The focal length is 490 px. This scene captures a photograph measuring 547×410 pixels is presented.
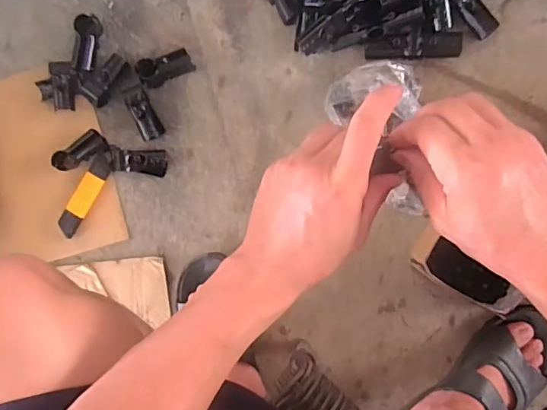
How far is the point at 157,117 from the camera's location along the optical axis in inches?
29.27

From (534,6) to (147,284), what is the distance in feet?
2.269

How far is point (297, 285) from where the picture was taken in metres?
0.351

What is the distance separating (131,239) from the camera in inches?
29.33

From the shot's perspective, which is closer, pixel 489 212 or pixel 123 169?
pixel 489 212

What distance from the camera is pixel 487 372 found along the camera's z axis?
2.090 ft

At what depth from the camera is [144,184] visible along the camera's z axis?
2.450 feet

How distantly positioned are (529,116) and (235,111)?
421mm

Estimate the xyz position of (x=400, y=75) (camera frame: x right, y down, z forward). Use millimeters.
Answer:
(179, -181, 700)

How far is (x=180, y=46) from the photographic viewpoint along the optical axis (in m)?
0.756

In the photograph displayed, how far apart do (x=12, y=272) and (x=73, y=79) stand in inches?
18.36

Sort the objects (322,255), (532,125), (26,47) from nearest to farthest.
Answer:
1. (322,255)
2. (532,125)
3. (26,47)

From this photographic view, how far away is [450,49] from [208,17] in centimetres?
35.4

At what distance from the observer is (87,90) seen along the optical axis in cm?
75.2

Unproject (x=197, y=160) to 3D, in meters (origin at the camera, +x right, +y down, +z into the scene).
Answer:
(-0.116, -0.067, 0.744)

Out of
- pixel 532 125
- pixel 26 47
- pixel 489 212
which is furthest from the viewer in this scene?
pixel 26 47

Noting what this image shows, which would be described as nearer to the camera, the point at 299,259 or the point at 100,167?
the point at 299,259

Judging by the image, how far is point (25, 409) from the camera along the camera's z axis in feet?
1.124

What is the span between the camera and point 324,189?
1.084 feet

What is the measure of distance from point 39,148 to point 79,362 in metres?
0.489

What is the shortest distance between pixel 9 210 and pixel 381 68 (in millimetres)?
597

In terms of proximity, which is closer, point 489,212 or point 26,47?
point 489,212

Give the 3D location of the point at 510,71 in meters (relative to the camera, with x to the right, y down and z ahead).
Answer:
(0.336, -0.189, 0.708)
